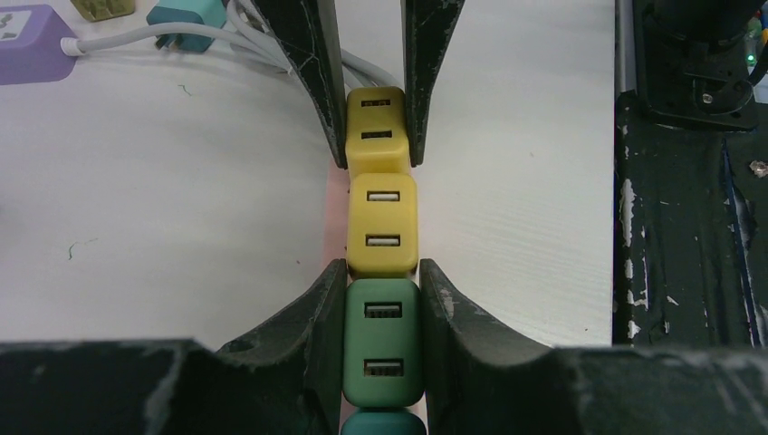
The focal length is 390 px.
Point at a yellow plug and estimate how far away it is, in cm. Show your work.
Location: (382, 231)
Edge pixels: (349, 225), (417, 225)
Apparent size = 417 - 349 = 68 px
True size ≈ 2.5 cm
Distance from the camera = focal length × true size / apparent size = 390 × 2.5 / 68 = 14.3 cm
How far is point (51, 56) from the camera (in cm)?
29.0
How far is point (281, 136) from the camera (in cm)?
26.8
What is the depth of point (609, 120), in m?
0.27
